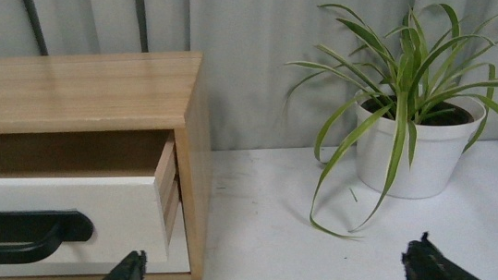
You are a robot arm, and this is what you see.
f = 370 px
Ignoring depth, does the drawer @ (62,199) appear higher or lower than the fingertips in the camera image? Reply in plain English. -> The drawer @ (62,199) is higher in the camera image.
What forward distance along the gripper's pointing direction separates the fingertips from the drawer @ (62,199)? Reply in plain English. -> 14.4 cm from the fingertips.
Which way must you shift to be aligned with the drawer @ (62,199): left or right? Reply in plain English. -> left
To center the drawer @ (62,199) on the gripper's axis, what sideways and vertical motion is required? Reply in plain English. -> The gripper should go 12.9 cm to the left and 8.1 cm down.
